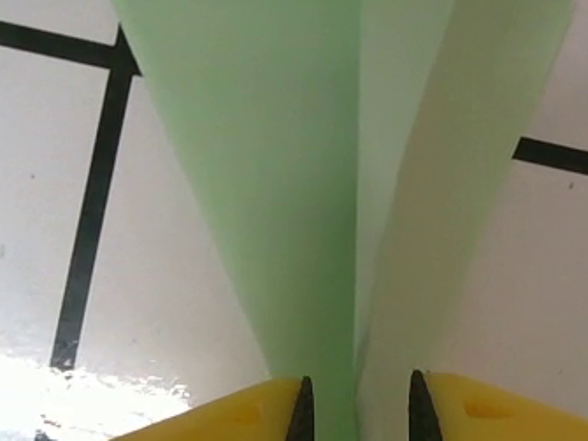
Next target the pale mint-green paper plane at (260, 44): what gripper-frame move gets the fingertips there? Report lengths in cm. Roughly is fine. Say it as you would aloud.
left by two centimetres; up by four centimetres; forward by four centimetres
